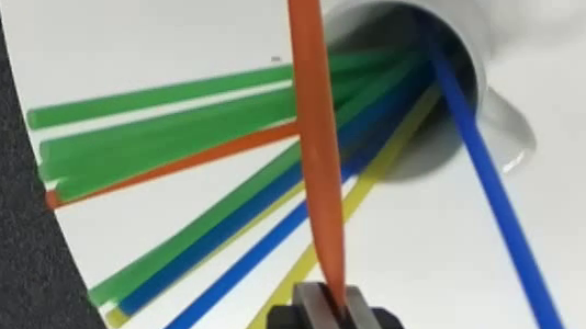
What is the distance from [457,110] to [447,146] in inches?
0.84

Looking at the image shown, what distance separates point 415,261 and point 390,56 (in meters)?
0.159

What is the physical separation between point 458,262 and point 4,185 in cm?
136.4

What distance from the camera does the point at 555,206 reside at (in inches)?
17.97

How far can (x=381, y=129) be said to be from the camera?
37.1 cm

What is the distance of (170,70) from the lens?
513mm

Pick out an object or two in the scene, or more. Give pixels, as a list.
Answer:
- orange straw (308,57)

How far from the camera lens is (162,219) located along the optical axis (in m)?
0.558

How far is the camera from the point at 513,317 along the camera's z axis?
0.488 m

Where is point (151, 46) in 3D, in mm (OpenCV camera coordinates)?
(-96, -80, 513)

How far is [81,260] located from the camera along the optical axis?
60.2cm

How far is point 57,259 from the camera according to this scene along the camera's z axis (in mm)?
1647

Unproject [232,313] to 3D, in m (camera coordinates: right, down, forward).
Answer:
(-0.046, 0.114, 0.567)

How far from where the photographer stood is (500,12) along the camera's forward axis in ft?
1.419
